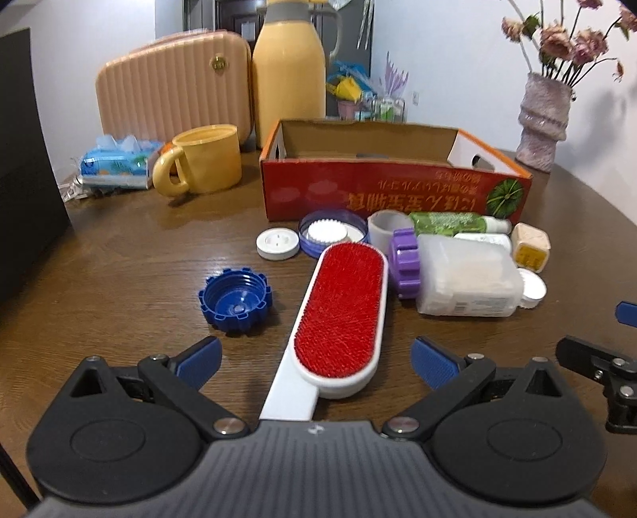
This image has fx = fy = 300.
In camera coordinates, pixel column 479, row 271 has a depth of 197 mm.
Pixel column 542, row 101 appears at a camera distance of 454 mm.
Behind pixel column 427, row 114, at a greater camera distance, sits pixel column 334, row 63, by 755 mm.
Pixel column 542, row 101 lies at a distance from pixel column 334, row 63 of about 2411 mm.
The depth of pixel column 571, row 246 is 299 mm.
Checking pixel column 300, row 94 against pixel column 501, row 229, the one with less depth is pixel column 501, row 229.
